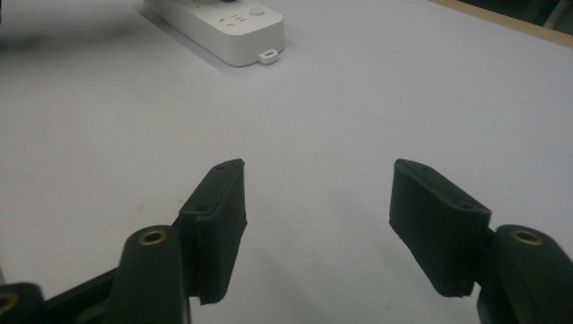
**So how far away from us is the spot at pixel 452,69 in this picture?
A. 203 mm B. 286 mm**
B

**Is the separation between the spot at pixel 156,185 and the camera under 400 mm?
A. No B. Yes**
B

**camera to the spot at pixel 422,240 distance pls
A. 133 mm B. 86 mm**
B

**Need depth of the spot at pixel 445,91 from the camera.
A. 261 mm B. 141 mm**
A

**What distance separates the spot at pixel 452,69 from the spot at pixel 445,91?
A. 42 mm B. 28 mm C. 19 mm**
A

